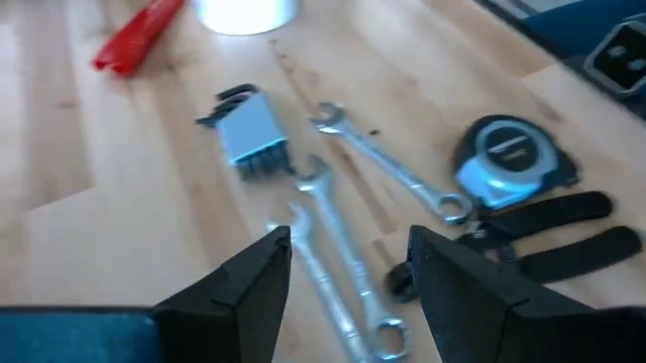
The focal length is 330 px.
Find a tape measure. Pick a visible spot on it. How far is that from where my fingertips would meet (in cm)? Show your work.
Where the fingertips would meet: pixel (355, 241), depth ≈ 11.0 cm
Tape measure: pixel (510, 151), depth ≈ 20.8 cm
Forward = object depth - fingertip depth = 20.8 - 11.0 = 9.8 cm
Right of the fingertips ≈ 10.8 cm
Down from the fingertips ≈ -4.0 cm
Total distance = sqrt(forward^2 + right^2 + down^2) = sqrt(9.8^2 + 10.8^2 + (-4.0)^2) = 15.1 cm
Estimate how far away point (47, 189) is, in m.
0.23
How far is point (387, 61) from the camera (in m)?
0.30
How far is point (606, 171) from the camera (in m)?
0.24
